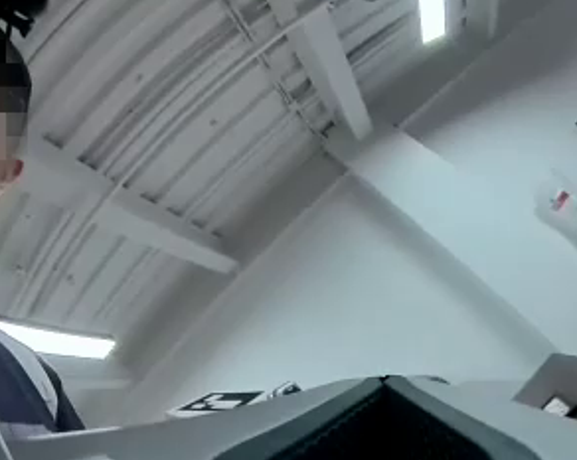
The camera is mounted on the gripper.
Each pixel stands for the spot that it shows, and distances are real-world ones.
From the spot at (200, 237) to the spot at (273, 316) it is 85 cm.
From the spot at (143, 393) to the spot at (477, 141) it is 396 cm.
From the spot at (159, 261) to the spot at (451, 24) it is 356 cm.
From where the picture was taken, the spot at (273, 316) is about 245 cm away.
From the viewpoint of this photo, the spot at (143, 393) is 282 cm away.
